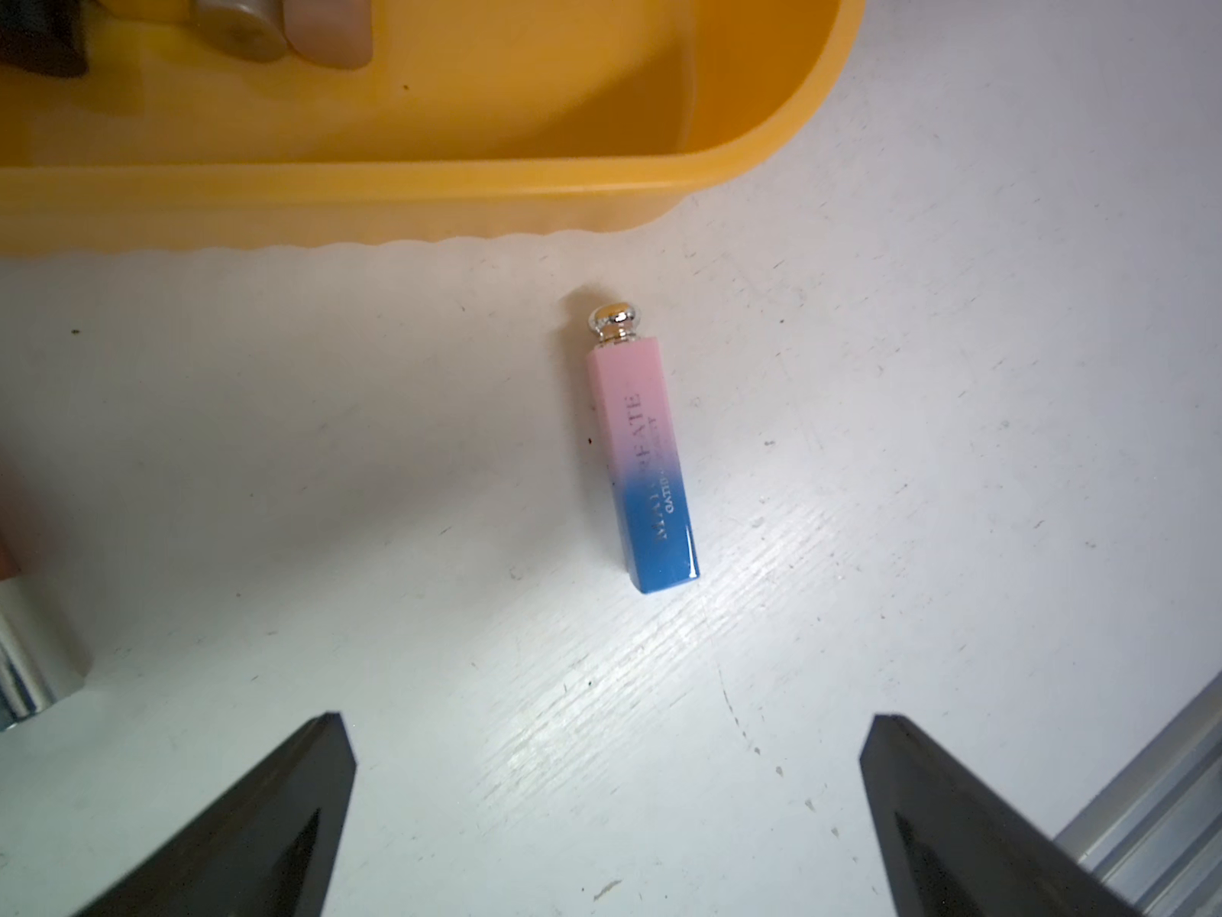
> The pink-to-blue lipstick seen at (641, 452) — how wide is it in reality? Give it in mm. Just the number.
20
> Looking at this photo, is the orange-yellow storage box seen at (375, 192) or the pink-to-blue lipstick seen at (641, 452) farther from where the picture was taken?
pink-to-blue lipstick
